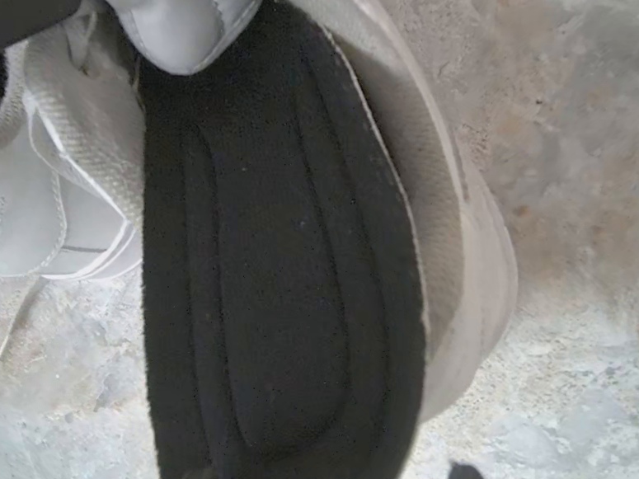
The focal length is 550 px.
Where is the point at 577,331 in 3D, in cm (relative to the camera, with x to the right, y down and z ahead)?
(9.3, 3.0, 20.3)

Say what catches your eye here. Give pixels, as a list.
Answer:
- insole (284, 248)
- shoe (431, 131)

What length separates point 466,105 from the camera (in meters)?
0.216

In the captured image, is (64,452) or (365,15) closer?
(365,15)

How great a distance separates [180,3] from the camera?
0.138 m

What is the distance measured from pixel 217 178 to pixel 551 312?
5.29 inches

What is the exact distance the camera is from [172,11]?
13.8 centimetres

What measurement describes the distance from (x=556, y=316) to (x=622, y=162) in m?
0.058

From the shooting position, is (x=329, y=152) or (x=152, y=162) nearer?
(x=329, y=152)

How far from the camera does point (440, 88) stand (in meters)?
0.219

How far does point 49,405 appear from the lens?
0.937 feet

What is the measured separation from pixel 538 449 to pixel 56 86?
7.59 inches

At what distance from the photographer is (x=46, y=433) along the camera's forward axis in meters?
0.286

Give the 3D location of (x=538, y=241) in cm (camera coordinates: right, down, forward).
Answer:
(8.2, 0.0, 20.7)

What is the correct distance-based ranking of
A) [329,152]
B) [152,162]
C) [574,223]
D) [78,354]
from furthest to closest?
[78,354]
[574,223]
[152,162]
[329,152]

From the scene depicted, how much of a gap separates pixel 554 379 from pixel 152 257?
150 mm

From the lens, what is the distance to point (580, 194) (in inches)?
7.96

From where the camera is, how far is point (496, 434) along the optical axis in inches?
8.35
